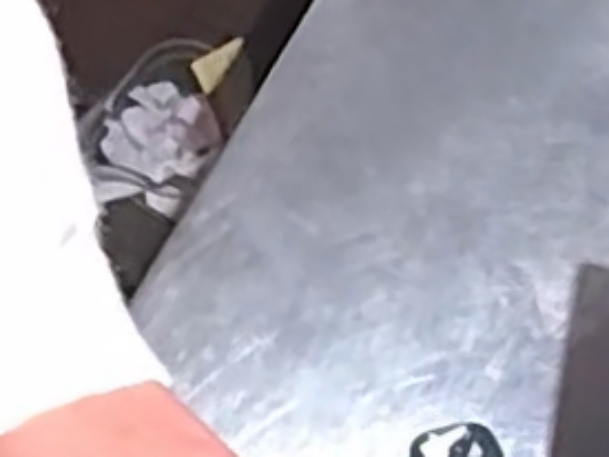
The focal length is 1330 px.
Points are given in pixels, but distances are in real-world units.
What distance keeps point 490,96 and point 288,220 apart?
0.416 feet

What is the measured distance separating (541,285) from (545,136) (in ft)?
0.271

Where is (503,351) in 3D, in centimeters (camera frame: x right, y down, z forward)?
(9.4, 5.8, 63.6)

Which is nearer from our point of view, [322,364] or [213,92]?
[322,364]

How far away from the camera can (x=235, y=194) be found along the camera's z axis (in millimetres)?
673

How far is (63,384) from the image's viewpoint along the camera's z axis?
15.63 inches

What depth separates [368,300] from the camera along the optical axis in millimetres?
645

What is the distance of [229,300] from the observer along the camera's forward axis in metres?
0.646

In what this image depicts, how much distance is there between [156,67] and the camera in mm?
1328

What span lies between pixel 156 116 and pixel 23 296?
37.43 inches

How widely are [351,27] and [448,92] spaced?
6.6 cm

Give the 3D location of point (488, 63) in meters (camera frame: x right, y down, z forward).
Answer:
(0.097, -0.087, 0.705)

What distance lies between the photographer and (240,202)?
0.671 m

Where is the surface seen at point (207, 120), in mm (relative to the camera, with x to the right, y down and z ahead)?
(-97, -107, 1318)

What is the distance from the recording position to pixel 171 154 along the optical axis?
132.0cm

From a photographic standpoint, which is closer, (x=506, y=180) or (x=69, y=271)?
(x=69, y=271)

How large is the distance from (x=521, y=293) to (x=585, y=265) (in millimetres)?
35

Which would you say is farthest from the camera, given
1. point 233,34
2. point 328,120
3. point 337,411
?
point 233,34

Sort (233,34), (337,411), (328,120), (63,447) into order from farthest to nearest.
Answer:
(233,34)
(328,120)
(337,411)
(63,447)

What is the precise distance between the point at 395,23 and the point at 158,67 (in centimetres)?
64.1

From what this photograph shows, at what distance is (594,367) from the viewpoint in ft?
2.087

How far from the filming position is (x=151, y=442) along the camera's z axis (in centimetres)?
37.2

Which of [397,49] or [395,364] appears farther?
[397,49]
